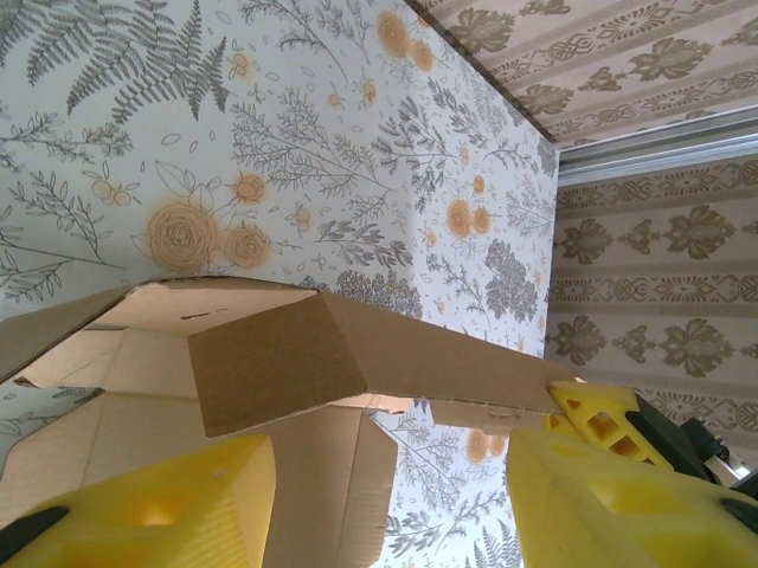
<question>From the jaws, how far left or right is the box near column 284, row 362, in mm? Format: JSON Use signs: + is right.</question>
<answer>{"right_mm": -30}</answer>
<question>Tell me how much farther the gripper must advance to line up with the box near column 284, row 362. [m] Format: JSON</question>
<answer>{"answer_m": 0.038}</answer>
